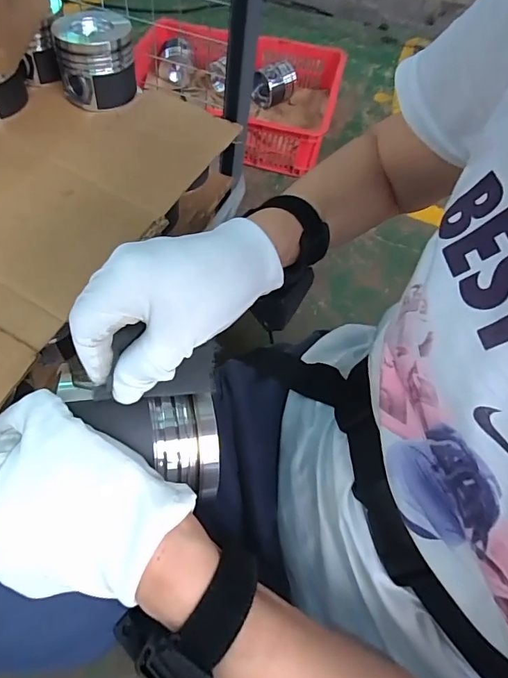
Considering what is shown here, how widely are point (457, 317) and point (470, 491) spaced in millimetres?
77

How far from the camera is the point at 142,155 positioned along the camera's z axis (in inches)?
20.94

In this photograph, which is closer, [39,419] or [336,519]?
[39,419]

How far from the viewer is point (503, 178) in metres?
0.21

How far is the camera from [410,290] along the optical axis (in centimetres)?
24.8

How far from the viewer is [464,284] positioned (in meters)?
0.22

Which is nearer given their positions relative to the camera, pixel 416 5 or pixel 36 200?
pixel 36 200

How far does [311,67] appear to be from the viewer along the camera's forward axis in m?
1.30

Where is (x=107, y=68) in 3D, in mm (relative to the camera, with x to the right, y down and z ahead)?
(-207, -383, 517)

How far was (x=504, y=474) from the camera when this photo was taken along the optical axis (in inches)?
7.78

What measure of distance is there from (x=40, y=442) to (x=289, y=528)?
20.3 centimetres

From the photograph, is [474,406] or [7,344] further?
[7,344]

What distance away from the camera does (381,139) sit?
0.36 m

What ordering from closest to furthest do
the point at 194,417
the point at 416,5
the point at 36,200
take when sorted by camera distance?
the point at 194,417 < the point at 36,200 < the point at 416,5

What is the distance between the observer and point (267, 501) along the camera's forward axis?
0.35 m

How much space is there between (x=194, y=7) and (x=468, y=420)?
1857 mm

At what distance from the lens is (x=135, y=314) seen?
23.2 centimetres

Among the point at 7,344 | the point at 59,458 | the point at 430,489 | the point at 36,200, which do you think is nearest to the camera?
the point at 59,458

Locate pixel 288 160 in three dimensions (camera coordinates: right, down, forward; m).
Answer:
(0.085, -0.494, 1.102)

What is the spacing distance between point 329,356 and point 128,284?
0.25 m

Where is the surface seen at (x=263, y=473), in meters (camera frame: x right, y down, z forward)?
(0.003, 0.106, 0.365)

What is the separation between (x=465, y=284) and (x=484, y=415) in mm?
61

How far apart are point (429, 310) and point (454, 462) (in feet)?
0.24
